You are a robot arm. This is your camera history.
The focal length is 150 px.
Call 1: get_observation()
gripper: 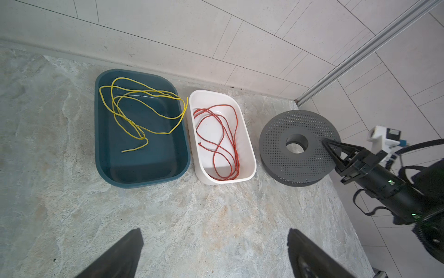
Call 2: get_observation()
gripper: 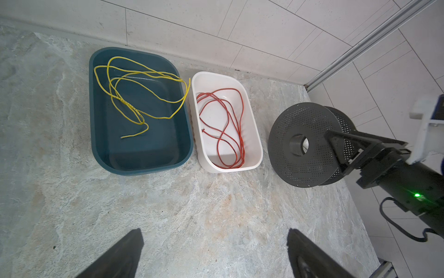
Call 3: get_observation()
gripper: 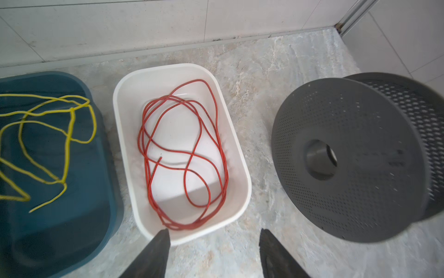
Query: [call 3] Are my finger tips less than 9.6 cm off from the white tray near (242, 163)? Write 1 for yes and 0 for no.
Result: 0
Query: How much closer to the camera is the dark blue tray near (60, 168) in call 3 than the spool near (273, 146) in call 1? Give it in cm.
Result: 19.8 cm
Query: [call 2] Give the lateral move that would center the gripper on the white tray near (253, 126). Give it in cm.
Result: right 10.7 cm
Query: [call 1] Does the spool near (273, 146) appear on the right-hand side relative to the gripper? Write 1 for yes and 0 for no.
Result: 1
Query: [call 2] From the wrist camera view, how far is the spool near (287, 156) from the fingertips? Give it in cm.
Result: about 38.6 cm
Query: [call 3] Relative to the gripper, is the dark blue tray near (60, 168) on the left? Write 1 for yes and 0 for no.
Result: 1
